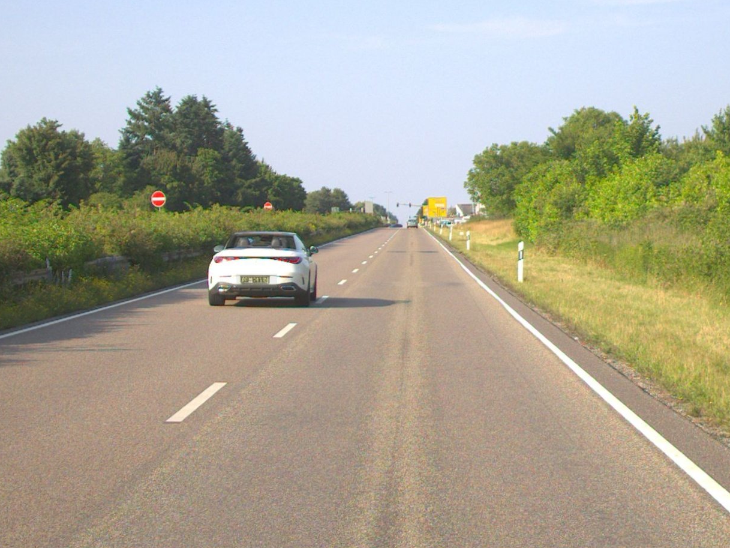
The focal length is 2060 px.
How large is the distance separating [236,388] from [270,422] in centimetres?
333

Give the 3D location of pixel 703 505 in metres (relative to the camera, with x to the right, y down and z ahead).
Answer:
(1.88, 1.28, 11.39)

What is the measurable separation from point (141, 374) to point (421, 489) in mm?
9124

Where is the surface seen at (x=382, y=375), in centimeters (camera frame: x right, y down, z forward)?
(18, 104, 2112)

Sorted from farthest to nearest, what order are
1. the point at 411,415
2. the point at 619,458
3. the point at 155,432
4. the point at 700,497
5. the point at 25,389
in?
the point at 25,389 > the point at 411,415 > the point at 155,432 > the point at 619,458 > the point at 700,497

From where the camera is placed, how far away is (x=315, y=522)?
1063 cm

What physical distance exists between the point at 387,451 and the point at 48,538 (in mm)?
4253

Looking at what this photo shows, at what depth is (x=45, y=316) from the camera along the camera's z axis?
3172cm

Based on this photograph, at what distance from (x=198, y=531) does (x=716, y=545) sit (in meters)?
2.59

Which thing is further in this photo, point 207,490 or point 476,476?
point 476,476

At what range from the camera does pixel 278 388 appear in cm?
1922

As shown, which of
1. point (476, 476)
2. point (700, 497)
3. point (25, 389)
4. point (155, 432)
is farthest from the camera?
point (25, 389)

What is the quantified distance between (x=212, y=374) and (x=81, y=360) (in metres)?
2.47

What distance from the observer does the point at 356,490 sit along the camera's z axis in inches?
469

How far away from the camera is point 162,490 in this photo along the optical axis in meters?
11.8

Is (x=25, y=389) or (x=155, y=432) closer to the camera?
(x=155, y=432)

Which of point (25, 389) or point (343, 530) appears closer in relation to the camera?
point (343, 530)

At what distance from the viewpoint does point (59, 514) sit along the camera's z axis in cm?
1086

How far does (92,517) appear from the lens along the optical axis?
10.7 metres

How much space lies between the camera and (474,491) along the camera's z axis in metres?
11.9

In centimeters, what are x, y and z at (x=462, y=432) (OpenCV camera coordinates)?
(72, 116, 1522)

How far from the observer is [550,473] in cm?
1275

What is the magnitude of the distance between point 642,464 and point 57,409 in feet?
19.0
